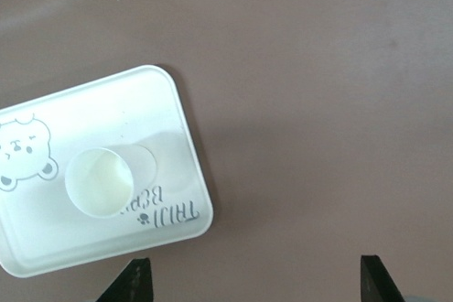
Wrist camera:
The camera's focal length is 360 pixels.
- What's the distance between the gripper's fingertips and the tray near <40, 233> in cm? Just the number.
= 44.8
- What's the distance between the gripper's fingertips and the cup near <105, 177> in cm? Just the number.
= 34.6
